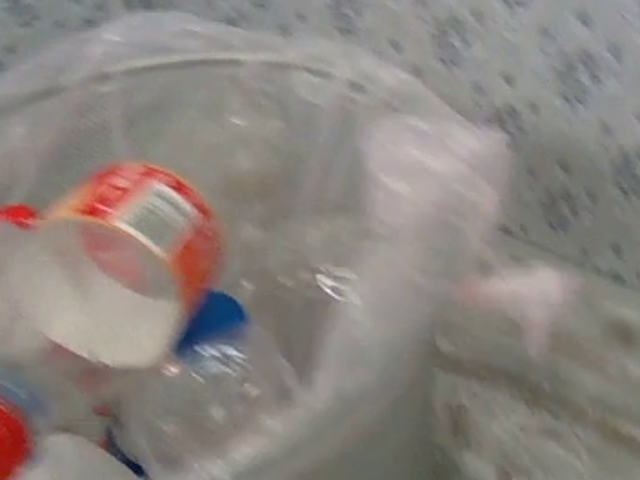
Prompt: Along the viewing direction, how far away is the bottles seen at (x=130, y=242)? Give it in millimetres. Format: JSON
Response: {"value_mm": 244}

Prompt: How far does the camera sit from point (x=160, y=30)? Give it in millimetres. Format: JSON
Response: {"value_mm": 363}

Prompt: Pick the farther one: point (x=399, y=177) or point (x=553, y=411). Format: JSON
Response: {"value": "point (x=553, y=411)"}

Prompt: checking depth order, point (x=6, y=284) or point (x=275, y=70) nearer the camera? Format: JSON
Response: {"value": "point (x=6, y=284)"}

